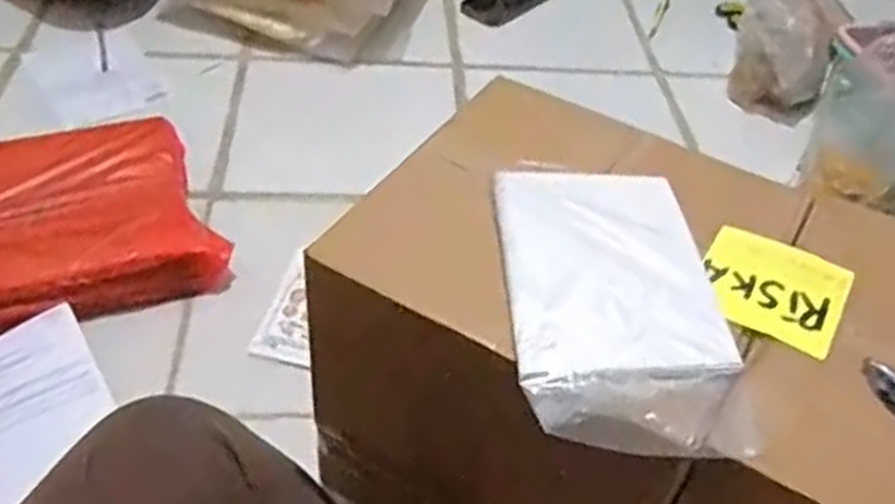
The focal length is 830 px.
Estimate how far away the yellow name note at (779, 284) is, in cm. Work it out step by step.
Edges: (703, 257), (841, 317)
True span ≈ 8.2 cm
Apparent span = √((841 − 703)² + (317 − 257)²) = 150 px
Distance from the camera = focal length × true span / apparent span = 830 × 8.2 / 150 = 45.4 cm
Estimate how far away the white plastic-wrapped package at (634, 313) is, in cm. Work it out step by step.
Edges: (617, 174), (617, 451)
True span ≈ 14.5 cm
Apparent span = 451 − 174 = 277 px
Distance from the camera = focal length × true span / apparent span = 830 × 14.5 / 277 = 43.4 cm
